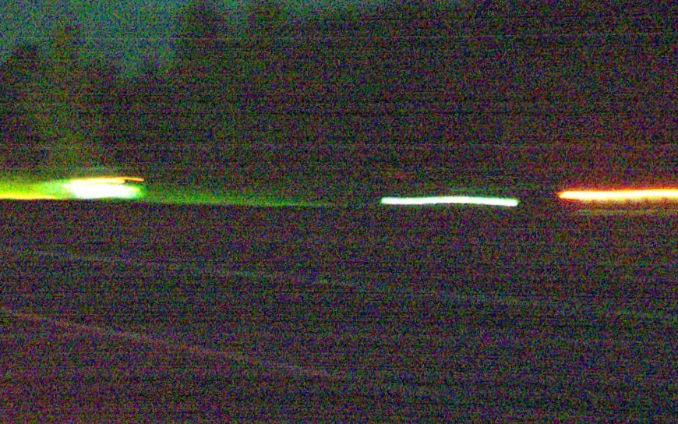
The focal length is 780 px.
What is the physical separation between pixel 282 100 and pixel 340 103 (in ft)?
18.3

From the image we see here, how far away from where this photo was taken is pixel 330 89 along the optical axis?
3828 centimetres

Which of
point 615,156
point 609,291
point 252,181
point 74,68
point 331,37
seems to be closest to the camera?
point 609,291

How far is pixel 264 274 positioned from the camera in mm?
10691

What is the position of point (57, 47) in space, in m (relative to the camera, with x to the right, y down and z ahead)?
(-17.76, -10.10, 46.66)

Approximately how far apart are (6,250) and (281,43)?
28.1m

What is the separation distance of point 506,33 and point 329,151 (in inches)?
399

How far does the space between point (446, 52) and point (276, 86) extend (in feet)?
27.4

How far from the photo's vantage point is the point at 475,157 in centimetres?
3608

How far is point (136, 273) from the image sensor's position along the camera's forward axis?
1069cm

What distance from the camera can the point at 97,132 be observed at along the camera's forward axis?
5059 cm

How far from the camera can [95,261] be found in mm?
12200

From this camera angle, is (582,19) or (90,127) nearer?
(582,19)

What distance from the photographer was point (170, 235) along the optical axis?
12855 millimetres

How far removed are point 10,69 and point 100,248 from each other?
68.5 meters

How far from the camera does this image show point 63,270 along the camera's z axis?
11.0 metres

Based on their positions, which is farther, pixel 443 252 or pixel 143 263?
pixel 143 263

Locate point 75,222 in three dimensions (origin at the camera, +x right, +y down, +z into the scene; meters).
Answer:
(-4.95, 0.22, 14.10)

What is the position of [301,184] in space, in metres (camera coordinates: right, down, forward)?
(-1.88, -1.28, 37.53)

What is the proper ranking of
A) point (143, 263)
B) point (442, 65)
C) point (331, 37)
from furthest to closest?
point (331, 37)
point (442, 65)
point (143, 263)

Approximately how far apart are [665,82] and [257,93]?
59.4 ft

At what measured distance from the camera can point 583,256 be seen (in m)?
9.65

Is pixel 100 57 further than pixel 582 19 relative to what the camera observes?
Yes
